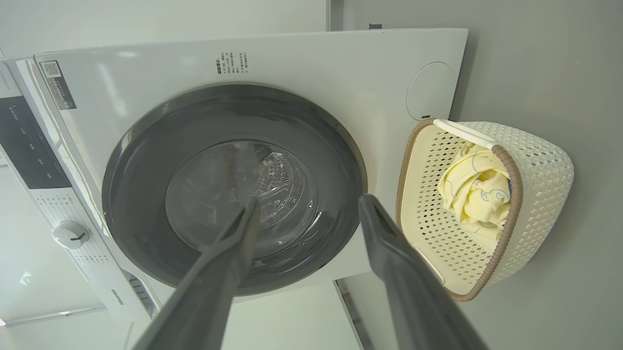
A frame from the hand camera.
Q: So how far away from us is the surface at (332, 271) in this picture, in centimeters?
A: Somewhere near 64.8 centimeters.
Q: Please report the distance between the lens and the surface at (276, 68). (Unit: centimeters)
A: I'd estimate 38.3 centimeters.
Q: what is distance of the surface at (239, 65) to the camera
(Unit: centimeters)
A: Somewhere near 36.9 centimeters.
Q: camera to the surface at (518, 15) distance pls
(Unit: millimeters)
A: About 378 millimeters from the camera.
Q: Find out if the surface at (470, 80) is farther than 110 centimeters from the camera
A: Nope
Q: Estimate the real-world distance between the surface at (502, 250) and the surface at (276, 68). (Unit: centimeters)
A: Roughly 40.3 centimeters.
